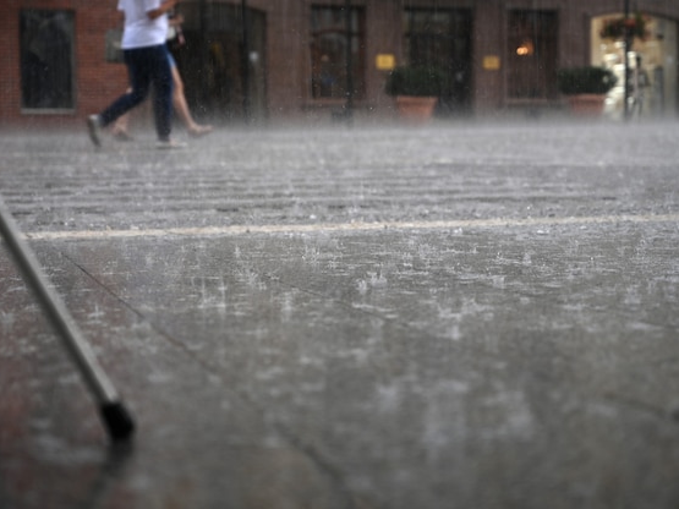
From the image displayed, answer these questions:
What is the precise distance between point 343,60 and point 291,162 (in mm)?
17347

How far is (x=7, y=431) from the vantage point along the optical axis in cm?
163

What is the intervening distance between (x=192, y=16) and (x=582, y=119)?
8.48 metres

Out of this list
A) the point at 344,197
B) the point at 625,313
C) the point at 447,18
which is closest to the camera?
the point at 625,313

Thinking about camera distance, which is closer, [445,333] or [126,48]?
[445,333]

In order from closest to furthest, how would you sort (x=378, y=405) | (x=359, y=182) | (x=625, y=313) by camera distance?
(x=378, y=405), (x=625, y=313), (x=359, y=182)

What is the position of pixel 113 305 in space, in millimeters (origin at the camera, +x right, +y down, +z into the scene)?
(-484, 109, 2702)

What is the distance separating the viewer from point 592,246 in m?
3.74

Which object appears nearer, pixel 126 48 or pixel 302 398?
pixel 302 398

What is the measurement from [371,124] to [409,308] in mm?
22695

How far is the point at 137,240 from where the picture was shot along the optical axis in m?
4.12

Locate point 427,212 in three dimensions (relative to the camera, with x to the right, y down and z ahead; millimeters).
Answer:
(361, -173, 5161)

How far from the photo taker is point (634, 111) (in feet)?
94.8

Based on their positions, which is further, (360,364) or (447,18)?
(447,18)

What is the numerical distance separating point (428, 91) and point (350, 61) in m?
3.90

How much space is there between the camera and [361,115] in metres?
27.3

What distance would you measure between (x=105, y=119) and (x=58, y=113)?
14417 millimetres

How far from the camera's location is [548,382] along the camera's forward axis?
6.01 ft

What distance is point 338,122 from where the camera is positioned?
25.0m

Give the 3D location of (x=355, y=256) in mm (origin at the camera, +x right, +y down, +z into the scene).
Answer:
(45, 5, 3568)

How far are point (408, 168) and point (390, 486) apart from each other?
7440 mm

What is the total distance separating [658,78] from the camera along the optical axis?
100ft

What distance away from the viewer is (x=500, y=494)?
52.1 inches
